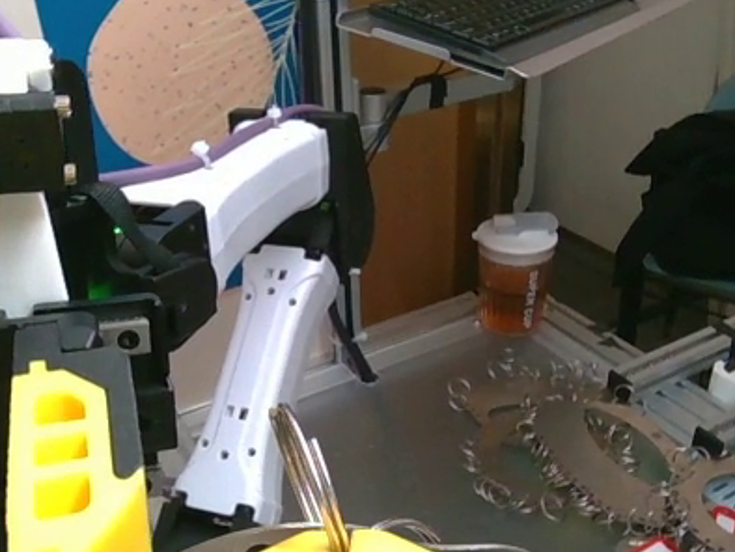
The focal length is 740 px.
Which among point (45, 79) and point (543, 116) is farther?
point (543, 116)

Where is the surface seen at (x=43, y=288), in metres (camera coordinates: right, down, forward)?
(-0.085, 0.003, 0.189)

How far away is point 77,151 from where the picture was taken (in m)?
0.27

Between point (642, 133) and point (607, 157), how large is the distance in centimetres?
18.4

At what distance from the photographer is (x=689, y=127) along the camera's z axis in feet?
5.42

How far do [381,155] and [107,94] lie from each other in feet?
1.52

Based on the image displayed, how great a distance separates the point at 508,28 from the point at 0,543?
588 millimetres

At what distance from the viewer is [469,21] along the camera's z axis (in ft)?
2.13

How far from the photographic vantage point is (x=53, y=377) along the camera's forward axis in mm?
159

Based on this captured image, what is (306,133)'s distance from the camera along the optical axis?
479 mm

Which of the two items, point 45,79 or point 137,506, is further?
point 45,79

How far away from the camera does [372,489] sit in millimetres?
681

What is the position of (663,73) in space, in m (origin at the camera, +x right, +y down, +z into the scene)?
(0.912, -0.625, 2.323)

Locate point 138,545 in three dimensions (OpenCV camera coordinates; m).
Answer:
(-0.044, 0.052, 0.138)

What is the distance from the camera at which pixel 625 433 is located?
2.370ft

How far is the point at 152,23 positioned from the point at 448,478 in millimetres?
489

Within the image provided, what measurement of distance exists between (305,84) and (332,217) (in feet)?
0.81

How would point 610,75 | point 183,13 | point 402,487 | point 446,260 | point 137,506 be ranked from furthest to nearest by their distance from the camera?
point 610,75
point 446,260
point 402,487
point 183,13
point 137,506

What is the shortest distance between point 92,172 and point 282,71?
0.45 meters

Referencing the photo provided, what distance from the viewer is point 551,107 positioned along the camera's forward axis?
280.0 cm

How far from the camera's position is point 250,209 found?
1.370ft

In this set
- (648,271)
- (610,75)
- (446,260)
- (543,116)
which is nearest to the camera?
(446,260)

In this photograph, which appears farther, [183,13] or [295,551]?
[183,13]
